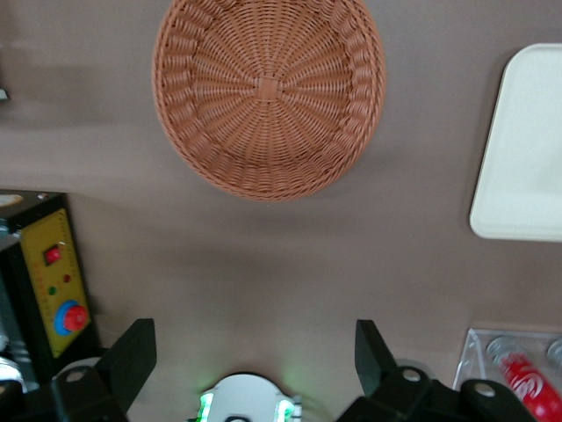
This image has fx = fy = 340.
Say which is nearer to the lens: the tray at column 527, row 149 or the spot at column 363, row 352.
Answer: The spot at column 363, row 352, by the look of it.
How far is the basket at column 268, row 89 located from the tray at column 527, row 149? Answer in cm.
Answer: ~37.2 centimeters
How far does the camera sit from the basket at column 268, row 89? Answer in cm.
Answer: Maybe 47.0 centimeters.
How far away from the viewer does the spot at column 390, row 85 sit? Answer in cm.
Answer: About 46.0 centimeters from the camera.
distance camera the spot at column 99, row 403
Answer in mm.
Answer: 88 millimeters, roughly.
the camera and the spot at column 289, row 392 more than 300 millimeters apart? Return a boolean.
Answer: True
